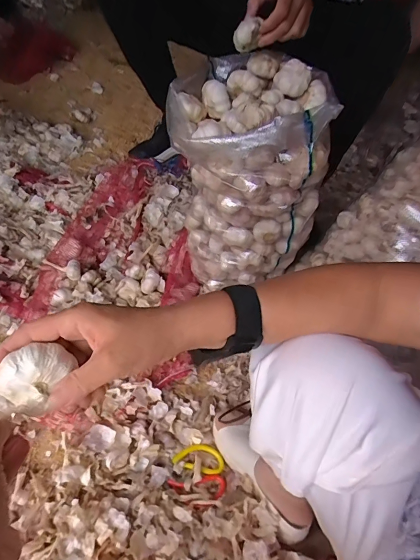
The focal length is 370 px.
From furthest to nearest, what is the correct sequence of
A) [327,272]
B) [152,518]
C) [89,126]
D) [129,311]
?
1. [89,126]
2. [152,518]
3. [327,272]
4. [129,311]

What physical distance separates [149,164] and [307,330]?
39.54 inches

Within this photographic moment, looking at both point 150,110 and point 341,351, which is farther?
point 150,110

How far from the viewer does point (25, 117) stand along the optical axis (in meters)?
1.506

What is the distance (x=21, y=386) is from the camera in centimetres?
28.5

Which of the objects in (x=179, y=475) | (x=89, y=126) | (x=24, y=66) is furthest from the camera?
(x=24, y=66)

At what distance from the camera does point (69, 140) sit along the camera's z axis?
4.580ft

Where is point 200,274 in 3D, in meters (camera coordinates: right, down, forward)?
(-0.022, -0.014, 0.887)

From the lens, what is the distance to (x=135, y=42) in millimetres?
1089

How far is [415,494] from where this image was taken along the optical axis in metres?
0.300

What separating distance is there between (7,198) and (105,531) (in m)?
0.918

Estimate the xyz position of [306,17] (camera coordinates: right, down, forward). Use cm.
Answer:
(16.4, -44.5, 62.7)

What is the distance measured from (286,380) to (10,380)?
0.762ft

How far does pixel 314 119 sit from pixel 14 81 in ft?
5.562

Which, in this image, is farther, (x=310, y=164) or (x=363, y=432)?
(x=310, y=164)

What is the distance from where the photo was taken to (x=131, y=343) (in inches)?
11.59

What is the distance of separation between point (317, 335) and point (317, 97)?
1.666ft

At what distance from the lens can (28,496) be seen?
671 millimetres

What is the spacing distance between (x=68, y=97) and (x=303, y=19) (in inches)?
53.18

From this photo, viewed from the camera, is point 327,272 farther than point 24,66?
No

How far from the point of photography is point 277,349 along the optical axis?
367 mm

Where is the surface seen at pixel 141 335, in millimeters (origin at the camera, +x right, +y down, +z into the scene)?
(-55, 45, 300)

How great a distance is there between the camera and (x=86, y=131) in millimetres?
1505
